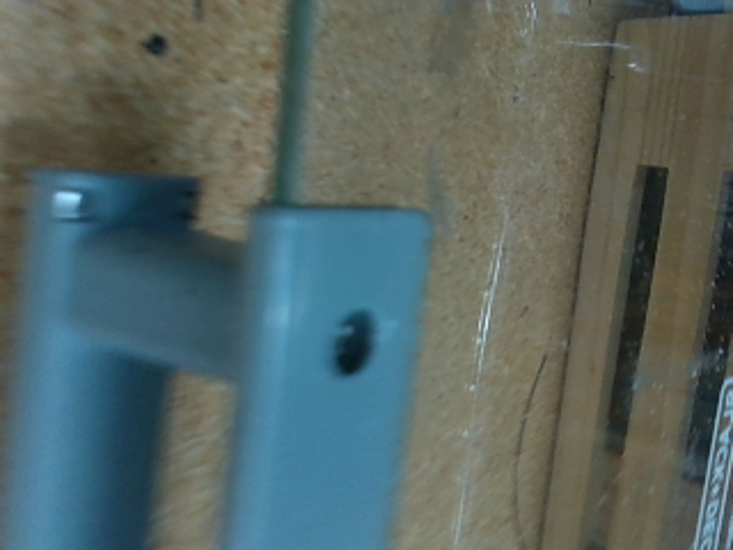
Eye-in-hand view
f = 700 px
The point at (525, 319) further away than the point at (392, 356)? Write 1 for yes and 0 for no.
1
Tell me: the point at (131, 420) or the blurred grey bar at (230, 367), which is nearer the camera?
the blurred grey bar at (230, 367)
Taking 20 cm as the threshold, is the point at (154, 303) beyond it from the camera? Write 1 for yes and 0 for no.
0
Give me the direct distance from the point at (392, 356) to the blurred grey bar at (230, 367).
1.7 cm
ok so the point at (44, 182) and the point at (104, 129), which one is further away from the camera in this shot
the point at (104, 129)
